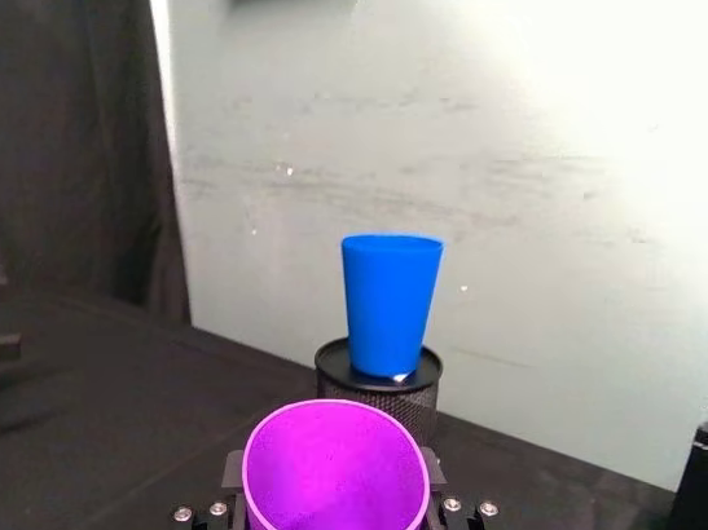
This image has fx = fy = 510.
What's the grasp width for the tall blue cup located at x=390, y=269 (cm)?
5.0

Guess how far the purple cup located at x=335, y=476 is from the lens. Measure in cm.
16.9

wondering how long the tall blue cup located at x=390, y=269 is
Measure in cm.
9.6

